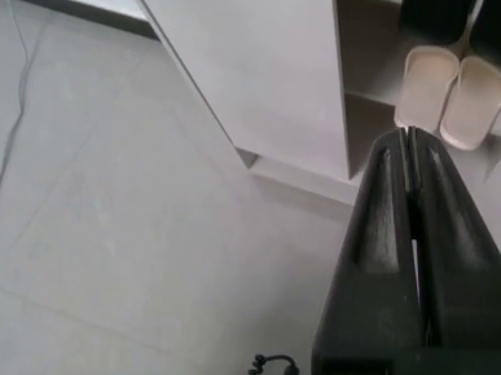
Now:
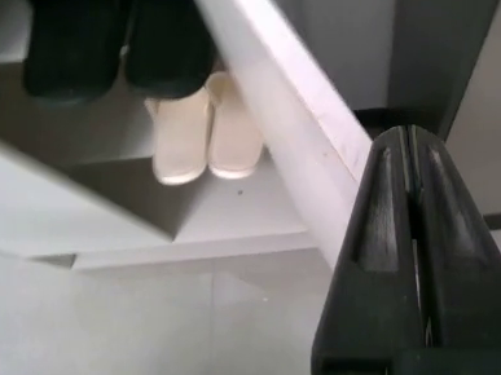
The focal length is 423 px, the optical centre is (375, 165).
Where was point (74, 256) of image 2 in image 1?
[255, 158]
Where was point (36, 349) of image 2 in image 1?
[201, 223]
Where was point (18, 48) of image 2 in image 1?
out of view
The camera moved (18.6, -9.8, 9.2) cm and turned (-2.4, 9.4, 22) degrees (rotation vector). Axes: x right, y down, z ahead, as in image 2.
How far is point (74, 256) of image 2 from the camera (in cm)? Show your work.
Same point in image 1: (255, 158)
Lens distortion: small
Corrected for the turn = (255, 158) rotated by (2.4, -9.4, -22) degrees = (181, 202)
Disparity in x = 181 - 74 = 107 px
Pixels from centre = 181 - 375 = -194 px
Depth = (focal length * move right - pixels from centre * move ahead) / disparity = (423 * 18.6 - (-194) * 9.2) / 107 = (7867.8 - (-1784.8)) / 107 = 9652.6 / 107 = 90.2 cm
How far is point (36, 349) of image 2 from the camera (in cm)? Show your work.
Same point in image 1: (201, 223)
Lens distortion: small
Corrected for the turn = (201, 223) rotated by (2.4, -9.4, -22) degrees = (152, 288)
Disparity in x = 152 - 36 = 116 px
Pixels from centre = 152 - 375 = -223 px
Depth = (focal length * move right - pixels from centre * move ahead) / disparity = (423 * 18.6 - (-223) * 9.2) / 116 = (7867.8 - (-2051.6)) / 116 = 9919.4 / 116 = 85.5 cm
